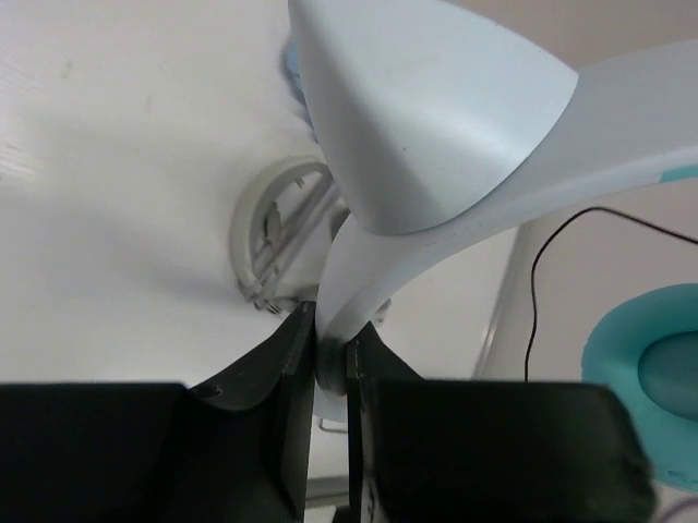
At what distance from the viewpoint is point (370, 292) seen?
0.10 meters

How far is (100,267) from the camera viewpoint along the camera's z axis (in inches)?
15.21

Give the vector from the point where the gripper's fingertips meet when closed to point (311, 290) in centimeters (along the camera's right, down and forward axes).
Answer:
(-4.0, 1.4, 38.0)

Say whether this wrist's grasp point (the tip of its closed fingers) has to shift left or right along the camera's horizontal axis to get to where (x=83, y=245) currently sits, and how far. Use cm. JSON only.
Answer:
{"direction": "left", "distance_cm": 22.8}

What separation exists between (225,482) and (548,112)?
0.08 m

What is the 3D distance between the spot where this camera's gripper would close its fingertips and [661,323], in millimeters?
138

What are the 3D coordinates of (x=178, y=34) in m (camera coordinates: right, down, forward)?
(-0.158, -0.214, 0.392)

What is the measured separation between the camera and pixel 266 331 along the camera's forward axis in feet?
1.71

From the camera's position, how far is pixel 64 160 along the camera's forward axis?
0.35 m

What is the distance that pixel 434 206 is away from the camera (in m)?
0.08

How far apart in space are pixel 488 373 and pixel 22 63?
0.93 metres

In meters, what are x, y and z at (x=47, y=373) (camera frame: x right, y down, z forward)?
(-0.266, 0.095, 0.373)

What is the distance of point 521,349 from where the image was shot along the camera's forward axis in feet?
3.01

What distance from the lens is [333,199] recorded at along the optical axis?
1.787ft

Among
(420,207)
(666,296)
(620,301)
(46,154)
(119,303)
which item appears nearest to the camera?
(420,207)

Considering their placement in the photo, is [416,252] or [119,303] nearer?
[416,252]

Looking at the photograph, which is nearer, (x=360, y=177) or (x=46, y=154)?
(x=360, y=177)

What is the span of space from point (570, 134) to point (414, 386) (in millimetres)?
60

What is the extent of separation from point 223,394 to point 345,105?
0.06 meters

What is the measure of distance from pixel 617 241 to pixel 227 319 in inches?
30.29

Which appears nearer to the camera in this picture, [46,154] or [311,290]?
[46,154]

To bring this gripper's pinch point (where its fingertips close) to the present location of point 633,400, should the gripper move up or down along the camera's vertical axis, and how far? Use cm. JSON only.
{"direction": "down", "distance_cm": 3.7}

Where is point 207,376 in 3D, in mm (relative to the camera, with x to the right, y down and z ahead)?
(-158, 124, 479)

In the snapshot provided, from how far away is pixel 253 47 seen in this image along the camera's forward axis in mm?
442

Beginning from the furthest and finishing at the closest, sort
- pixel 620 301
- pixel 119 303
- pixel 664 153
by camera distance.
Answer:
1. pixel 620 301
2. pixel 119 303
3. pixel 664 153

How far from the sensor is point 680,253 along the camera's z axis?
2.513 feet

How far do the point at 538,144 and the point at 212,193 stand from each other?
1.347 feet
